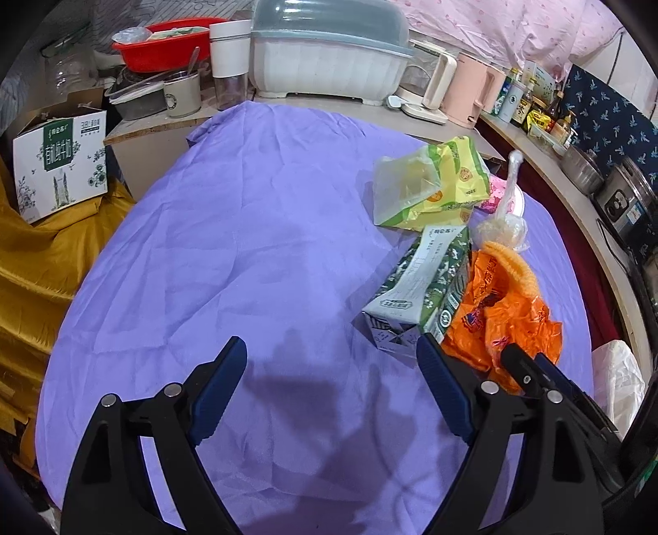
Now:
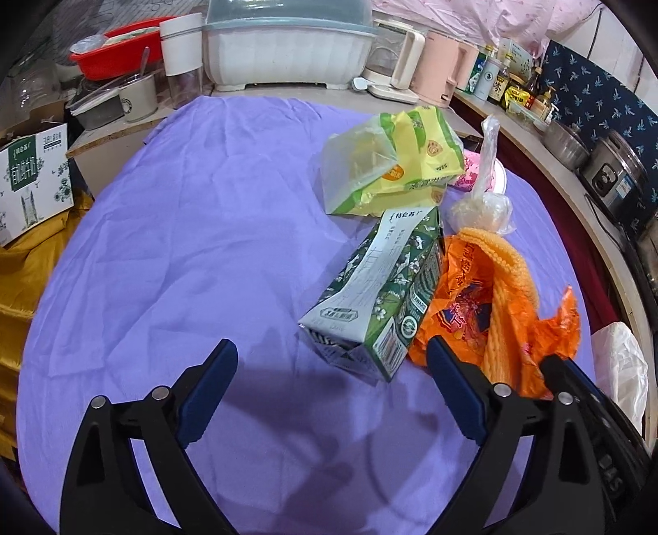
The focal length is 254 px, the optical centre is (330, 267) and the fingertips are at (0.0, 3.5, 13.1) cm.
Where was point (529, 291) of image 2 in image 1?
[535, 300]
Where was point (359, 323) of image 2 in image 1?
[414, 310]
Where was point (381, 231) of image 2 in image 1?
[423, 243]
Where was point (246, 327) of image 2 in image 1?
[308, 315]
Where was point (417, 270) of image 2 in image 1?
[453, 274]
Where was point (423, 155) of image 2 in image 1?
[457, 181]
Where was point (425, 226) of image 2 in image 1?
[458, 241]
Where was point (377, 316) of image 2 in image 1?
[427, 306]
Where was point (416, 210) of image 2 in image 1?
[450, 228]
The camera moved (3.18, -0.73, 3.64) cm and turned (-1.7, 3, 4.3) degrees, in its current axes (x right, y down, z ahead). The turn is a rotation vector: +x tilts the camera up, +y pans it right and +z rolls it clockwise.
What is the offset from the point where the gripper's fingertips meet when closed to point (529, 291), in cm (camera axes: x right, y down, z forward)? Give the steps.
In image 1: (535, 300)
Lens distortion: too large to triangulate
Estimated depth ≈ 15.4 cm
Right of the camera ≈ 15.8 cm
Down from the camera ≈ 1.9 cm
From the fingertips = (right, down, depth) - fingertips = (15.8, 1.9, 15.4) - (0.0, 3.5, 13.1) = (15.8, -1.6, 2.3) cm
If I closed now, would that point be between the fingertips? no
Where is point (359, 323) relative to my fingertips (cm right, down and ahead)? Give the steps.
In image 1: (414, 310)
Lens distortion: too large to triangulate
Estimated depth ≈ 11.4 cm
Right of the camera = (x - centre x) * depth / focal length = (359 - 330) * 11.4 / 254 = 1.3 cm
Down from the camera = (y - centre y) * depth / focal length = (323 - 267) * 11.4 / 254 = 2.5 cm
From the fingertips = (right, down, depth) - fingertips = (1.3, 2.5, 11.4) - (0.0, 3.5, 13.1) = (1.3, -1.0, -1.7) cm
If I closed now, would that point be between the fingertips? maybe
